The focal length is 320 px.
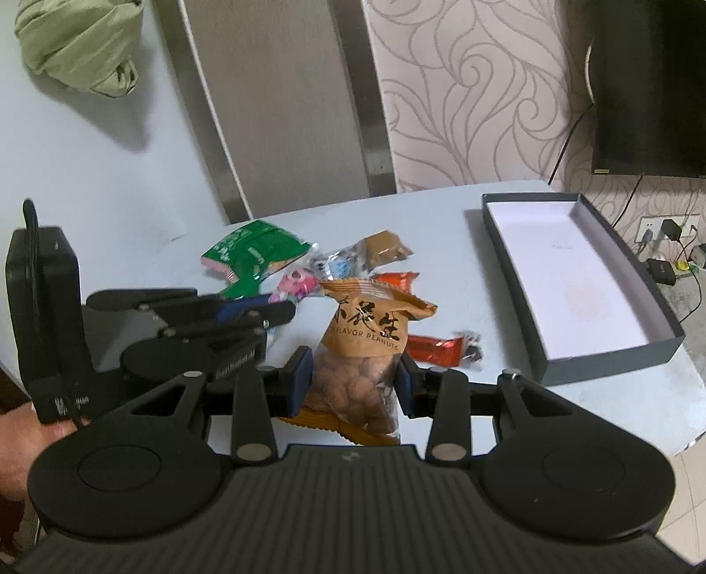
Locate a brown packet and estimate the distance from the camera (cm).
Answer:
(384, 245), 42.8 cm

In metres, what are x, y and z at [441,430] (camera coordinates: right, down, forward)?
(0.019, 0.033, 0.064)

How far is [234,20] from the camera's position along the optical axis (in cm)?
45.7

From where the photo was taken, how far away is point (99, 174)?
1.745 feet

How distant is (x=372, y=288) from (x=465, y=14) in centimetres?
65.0

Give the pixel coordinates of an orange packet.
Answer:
(395,279)

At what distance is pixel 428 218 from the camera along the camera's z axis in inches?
20.16

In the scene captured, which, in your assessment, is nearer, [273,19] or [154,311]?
[154,311]

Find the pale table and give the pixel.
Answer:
[441, 221]

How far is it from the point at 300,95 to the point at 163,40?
0.367 m

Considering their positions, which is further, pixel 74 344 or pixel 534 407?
pixel 74 344

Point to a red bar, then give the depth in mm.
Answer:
[435,349], 301 mm

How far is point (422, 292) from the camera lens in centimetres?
38.3

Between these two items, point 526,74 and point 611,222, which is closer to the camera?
point 526,74

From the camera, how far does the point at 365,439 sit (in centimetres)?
11.9

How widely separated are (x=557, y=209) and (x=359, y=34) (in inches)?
17.64

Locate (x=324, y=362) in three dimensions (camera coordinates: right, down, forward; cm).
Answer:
(-1.1, 3.5, 13.0)

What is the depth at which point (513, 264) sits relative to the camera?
324mm

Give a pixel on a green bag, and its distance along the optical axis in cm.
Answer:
(252,256), 42.1 cm

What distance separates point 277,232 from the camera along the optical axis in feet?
1.527

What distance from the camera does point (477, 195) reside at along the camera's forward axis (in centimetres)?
54.5

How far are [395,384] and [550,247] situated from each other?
1.256ft

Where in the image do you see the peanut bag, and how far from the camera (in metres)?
(362, 345), 0.125 metres
